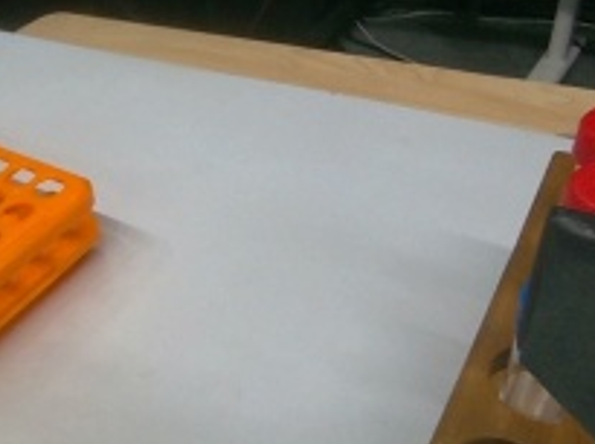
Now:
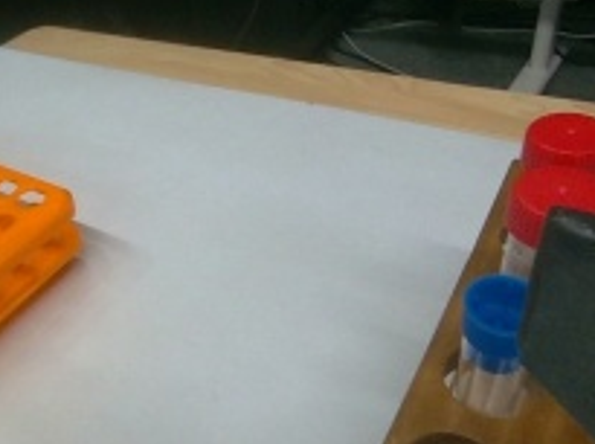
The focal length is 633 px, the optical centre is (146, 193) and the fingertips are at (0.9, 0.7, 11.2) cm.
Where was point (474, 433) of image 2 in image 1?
[524, 439]
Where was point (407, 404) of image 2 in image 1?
[452, 407]
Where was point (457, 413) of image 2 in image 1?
[504, 417]
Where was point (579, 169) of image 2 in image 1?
out of view
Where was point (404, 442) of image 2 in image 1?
out of view
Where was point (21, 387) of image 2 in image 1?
[39, 379]
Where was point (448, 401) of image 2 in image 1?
[495, 404]
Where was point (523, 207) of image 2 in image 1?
[581, 202]
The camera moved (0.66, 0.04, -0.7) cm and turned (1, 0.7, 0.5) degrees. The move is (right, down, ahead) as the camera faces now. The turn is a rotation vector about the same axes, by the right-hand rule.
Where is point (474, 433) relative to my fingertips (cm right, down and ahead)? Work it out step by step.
Same point in image 1: (524, 439)
Lens distortion: small
Corrected for the turn = (524, 439) rotated by (-1, -0.7, -0.5) degrees = (518, 447)
Disparity in x = 518 - 474 = 44 px
Pixels from centre = 518 - 146 = 372 px
Depth = (focal length * move right - pixels from centre * move ahead) / disparity = (633 * 0.66 - 372 * (-0.7)) / 44 = (417.78 - (-260.4)) / 44 = 678.18 / 44 = 15.4 cm
Right of the camera = (x - centre x) * depth / focal length = (474 - 146) * 15.4 / 633 = 8.0 cm
Down from the camera = (y - centre y) * depth / focal length = (433 - 193) * 15.4 / 633 = 5.8 cm
Offset = (right, down, depth) - fingertips = (8.0, 5.8, 15.4) - (0.9, 0.7, 11.2) = (7.1, 5.1, 4.2) cm
Would the fingertips close on that exact spot? no
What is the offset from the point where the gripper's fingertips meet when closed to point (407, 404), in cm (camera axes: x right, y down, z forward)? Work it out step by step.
Same point in image 1: (452, 407)
Lens distortion: small
Corrected for the turn = (452, 407) rotated by (-1, -0.7, -0.5) degrees = (446, 415)
Disparity in x = 446 - 407 = 39 px
Pixels from centre = 446 - 146 = 300 px
Depth = (focal length * move right - pixels from centre * move ahead) / disparity = (633 * 0.66 - 300 * (-0.7)) / 39 = (417.78 - (-210)) / 39 = 627.78 / 39 = 16.1 cm
Right of the camera = (x - centre x) * depth / focal length = (407 - 146) * 16.1 / 633 = 6.6 cm
Down from the camera = (y - centre y) * depth / focal length = (404 - 193) * 16.1 / 633 = 5.4 cm
Offset = (right, down, depth) - fingertips = (6.6, 5.4, 16.1) - (0.9, 0.7, 11.2) = (5.7, 4.7, 4.9) cm
Would the fingertips close on that exact spot? no
